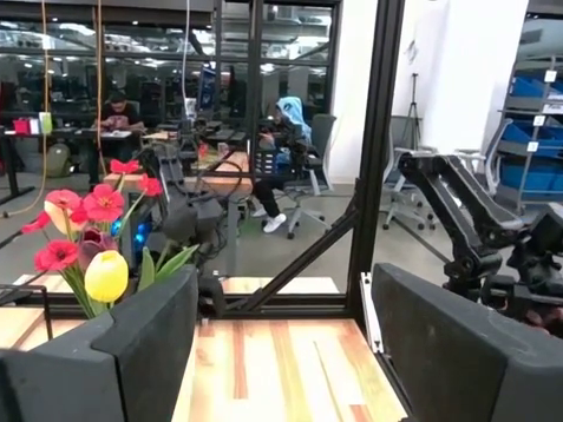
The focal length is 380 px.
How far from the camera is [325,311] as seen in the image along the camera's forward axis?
0.809 meters

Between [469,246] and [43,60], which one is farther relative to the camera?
[43,60]

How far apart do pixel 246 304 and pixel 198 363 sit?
0.573ft

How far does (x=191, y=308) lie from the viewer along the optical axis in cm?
9.3

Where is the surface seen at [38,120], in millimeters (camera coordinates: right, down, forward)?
(-2480, -922, 3707)

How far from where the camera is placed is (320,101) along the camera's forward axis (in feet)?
15.962

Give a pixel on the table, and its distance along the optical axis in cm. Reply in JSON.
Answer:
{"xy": [263, 371], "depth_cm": 63.3}

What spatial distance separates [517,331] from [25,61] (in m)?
5.374

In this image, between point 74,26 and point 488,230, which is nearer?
point 488,230

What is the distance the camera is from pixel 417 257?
3355mm

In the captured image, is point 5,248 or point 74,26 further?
point 74,26

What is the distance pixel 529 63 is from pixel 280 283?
5.005 meters

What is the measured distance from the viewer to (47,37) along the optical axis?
415.0 cm

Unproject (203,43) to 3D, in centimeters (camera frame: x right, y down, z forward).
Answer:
(-86.7, -186.0, 417.9)

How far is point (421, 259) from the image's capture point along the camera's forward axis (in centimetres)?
330.7

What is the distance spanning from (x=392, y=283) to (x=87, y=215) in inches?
18.16

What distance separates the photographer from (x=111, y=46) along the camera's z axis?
4234mm

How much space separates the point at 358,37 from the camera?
458.7 cm
